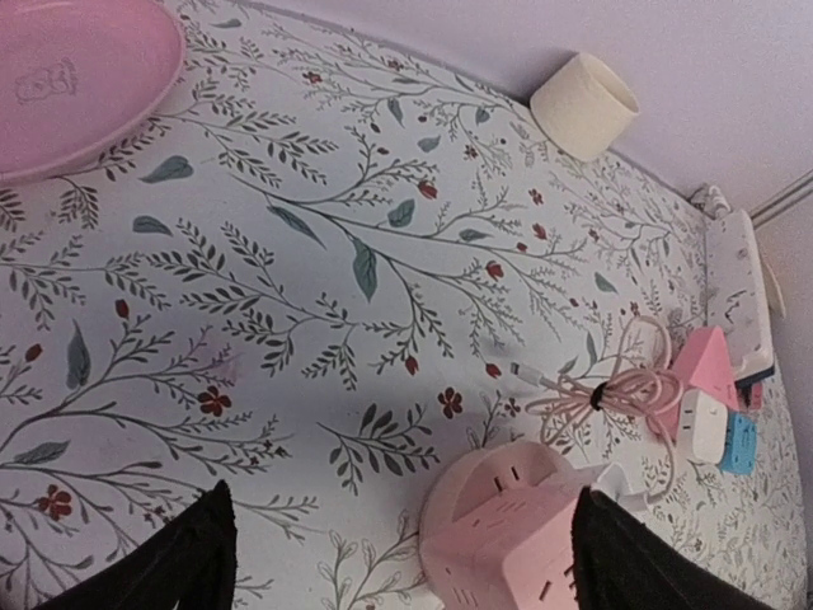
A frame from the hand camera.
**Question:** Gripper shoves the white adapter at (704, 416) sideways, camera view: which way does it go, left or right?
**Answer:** right

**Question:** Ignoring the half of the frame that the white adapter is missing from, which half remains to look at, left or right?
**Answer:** right

